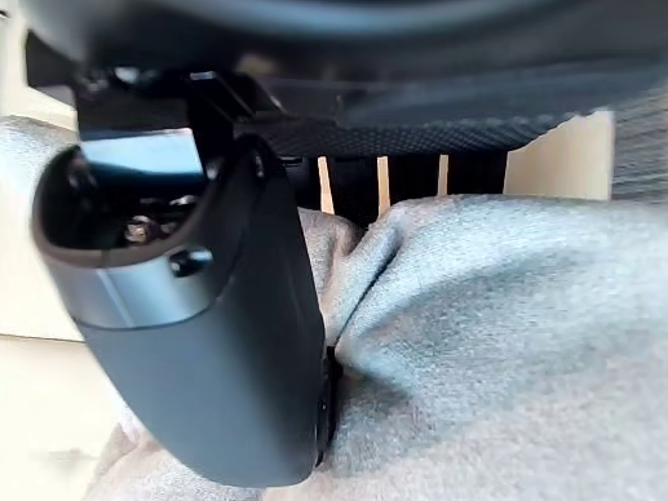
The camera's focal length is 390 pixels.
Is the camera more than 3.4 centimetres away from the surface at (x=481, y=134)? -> yes
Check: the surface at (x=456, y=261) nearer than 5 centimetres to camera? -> no
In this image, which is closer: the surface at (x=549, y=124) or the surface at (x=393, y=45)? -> the surface at (x=393, y=45)
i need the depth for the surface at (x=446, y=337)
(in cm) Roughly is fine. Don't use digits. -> eight centimetres
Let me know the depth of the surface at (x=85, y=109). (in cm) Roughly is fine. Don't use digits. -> five centimetres
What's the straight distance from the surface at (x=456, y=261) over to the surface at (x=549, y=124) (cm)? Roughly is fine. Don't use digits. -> four centimetres
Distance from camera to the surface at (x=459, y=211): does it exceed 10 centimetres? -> no
